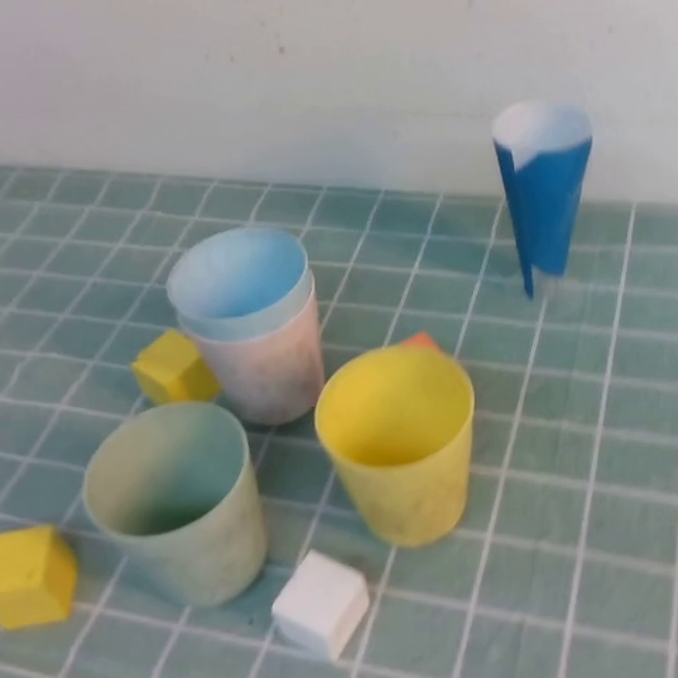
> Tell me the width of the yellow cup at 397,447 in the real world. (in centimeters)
7.4 cm
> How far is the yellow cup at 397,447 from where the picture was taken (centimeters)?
48.9 cm.
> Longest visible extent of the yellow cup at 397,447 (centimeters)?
11.0 cm, roughly.
